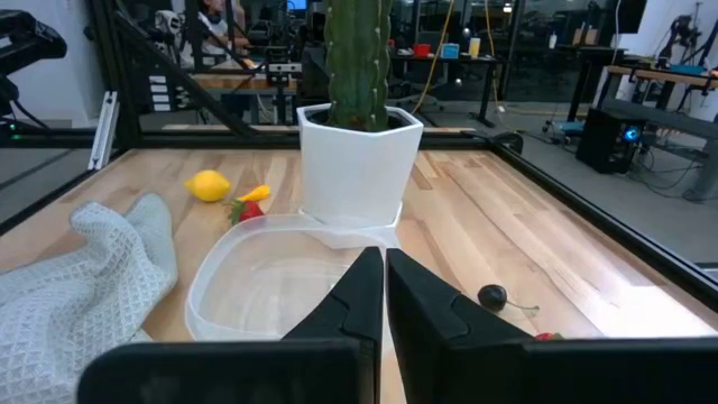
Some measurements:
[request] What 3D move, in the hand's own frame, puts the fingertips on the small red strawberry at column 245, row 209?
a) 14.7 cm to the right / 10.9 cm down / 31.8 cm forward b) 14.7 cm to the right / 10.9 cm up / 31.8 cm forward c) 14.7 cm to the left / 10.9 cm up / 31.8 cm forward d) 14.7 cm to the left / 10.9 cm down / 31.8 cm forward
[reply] d
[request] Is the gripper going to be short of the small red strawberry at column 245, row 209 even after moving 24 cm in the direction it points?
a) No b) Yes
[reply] b
